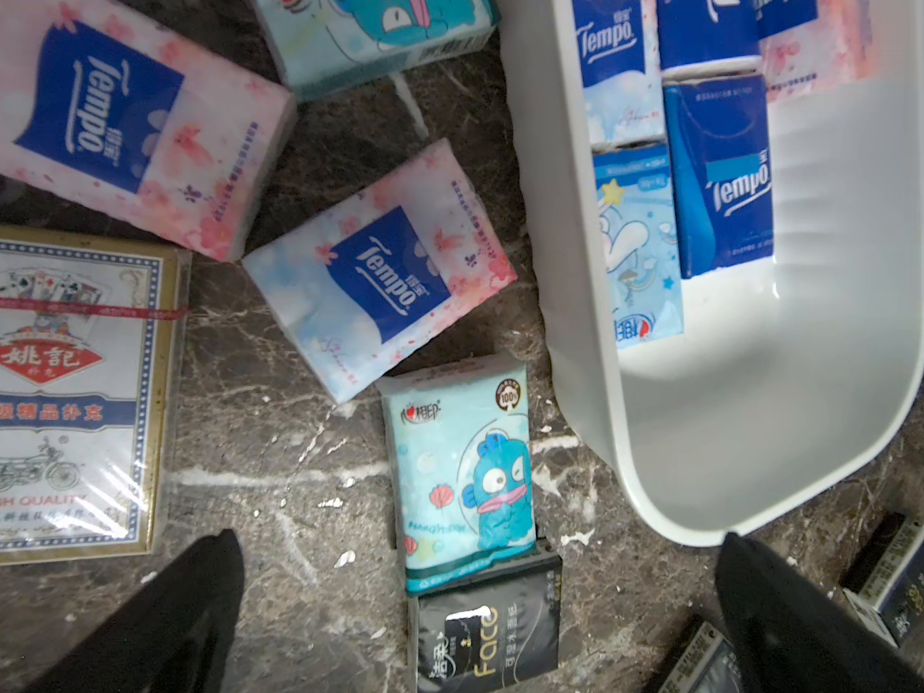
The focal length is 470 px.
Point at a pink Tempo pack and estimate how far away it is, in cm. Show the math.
Position in the image: (63, 93)
Opposite edges: (65, 197), (139, 13)
Apparent size = √((139 - 65)² + (197 - 13)²) = 198 px
Real size ≈ 4.8 cm
Depth = focal length · real size / apparent size = 470 · 4.8 / 198 = 11.4 cm
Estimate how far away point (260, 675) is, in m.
0.176
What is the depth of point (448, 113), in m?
0.183
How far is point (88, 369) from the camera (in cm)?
13.3
